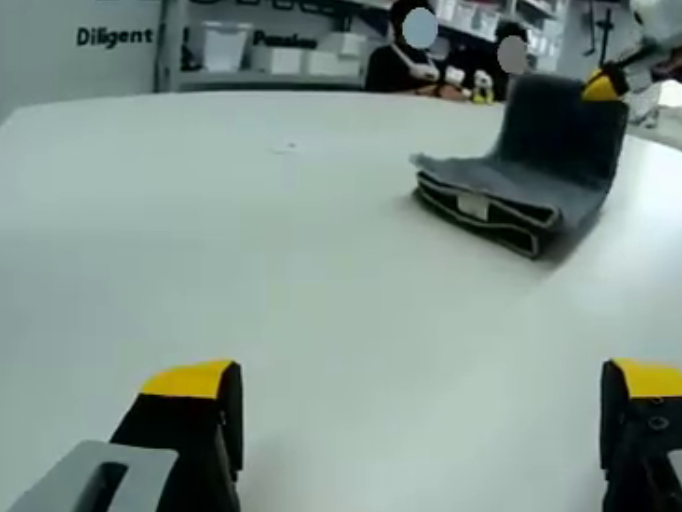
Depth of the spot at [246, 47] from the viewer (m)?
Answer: 2.427
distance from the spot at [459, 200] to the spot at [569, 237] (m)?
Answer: 0.114
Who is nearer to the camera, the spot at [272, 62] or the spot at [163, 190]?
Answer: spot at [163, 190]
